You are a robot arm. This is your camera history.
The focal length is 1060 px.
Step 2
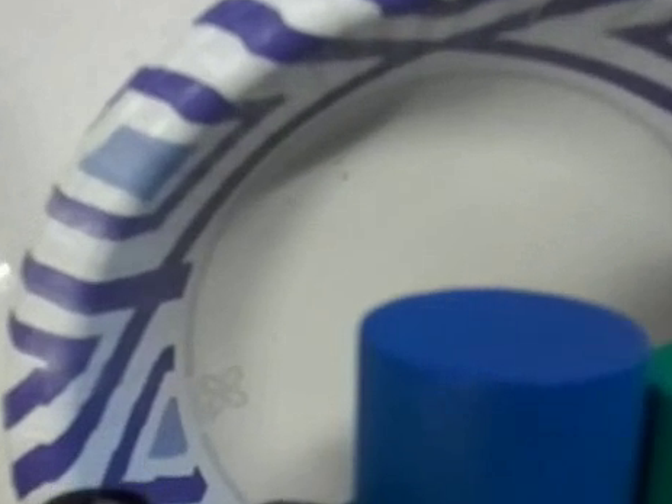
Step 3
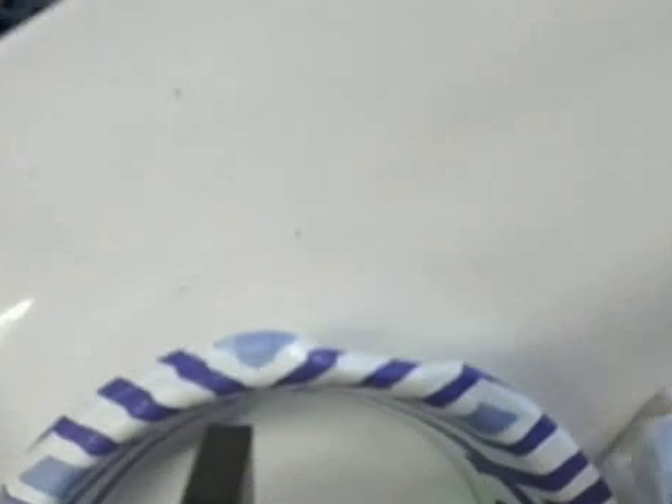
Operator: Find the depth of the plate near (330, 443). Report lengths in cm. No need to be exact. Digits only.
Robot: 25
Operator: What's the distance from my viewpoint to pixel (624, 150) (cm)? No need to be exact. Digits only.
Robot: 24
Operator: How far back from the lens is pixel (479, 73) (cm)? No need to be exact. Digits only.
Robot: 23
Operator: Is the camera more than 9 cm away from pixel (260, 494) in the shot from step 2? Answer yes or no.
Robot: Yes.
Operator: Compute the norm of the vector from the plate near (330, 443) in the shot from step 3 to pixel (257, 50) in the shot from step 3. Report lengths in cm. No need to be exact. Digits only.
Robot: 9
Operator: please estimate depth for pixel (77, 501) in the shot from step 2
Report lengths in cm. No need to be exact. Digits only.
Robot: 13
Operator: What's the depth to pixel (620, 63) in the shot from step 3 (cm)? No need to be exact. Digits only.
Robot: 23
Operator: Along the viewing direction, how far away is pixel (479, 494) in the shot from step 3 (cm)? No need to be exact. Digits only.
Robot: 26
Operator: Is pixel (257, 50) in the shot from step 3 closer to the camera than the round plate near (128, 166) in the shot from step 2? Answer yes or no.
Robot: No.
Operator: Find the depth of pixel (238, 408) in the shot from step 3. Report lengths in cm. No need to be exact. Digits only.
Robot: 25
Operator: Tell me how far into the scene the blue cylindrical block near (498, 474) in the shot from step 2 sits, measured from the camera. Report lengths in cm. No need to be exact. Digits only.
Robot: 11
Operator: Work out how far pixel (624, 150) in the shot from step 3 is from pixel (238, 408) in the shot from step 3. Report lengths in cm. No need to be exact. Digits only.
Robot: 11
